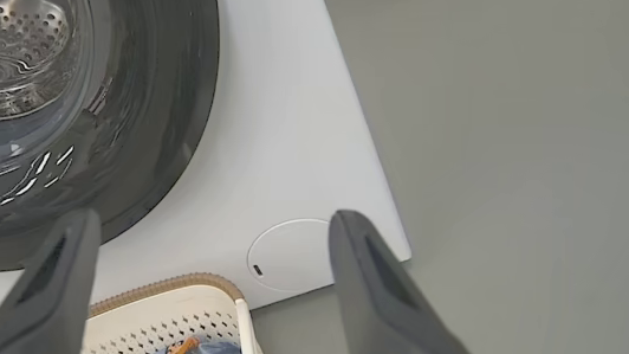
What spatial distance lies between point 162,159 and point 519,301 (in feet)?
1.144

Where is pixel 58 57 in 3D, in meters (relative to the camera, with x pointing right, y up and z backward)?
(-0.214, 0.100, -0.457)

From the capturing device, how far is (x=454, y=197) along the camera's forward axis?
696 millimetres

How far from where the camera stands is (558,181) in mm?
664

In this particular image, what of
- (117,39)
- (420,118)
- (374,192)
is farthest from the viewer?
(420,118)

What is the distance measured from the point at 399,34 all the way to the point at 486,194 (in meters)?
0.403

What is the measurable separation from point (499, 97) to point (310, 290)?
13.93 inches

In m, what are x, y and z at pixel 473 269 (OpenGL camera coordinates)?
(0.151, -0.089, -0.619)

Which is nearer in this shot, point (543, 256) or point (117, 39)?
point (117, 39)

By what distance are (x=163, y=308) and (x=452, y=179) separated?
360 mm

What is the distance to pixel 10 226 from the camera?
0.472 m

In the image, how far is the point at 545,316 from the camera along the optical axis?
56.0 cm

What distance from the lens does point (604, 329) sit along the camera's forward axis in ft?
1.758

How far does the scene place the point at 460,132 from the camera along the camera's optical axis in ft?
2.532

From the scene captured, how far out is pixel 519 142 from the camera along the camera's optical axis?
28.51 inches

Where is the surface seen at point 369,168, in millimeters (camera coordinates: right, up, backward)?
(47, 8, -540)

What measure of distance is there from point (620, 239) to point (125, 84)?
0.462 m

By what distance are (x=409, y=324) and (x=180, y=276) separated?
19.33 inches

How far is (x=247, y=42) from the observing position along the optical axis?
445 mm

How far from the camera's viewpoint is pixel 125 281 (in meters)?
0.582

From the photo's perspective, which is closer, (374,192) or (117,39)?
(117,39)

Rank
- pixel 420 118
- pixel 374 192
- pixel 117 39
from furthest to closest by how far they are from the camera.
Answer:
pixel 420 118 > pixel 374 192 > pixel 117 39
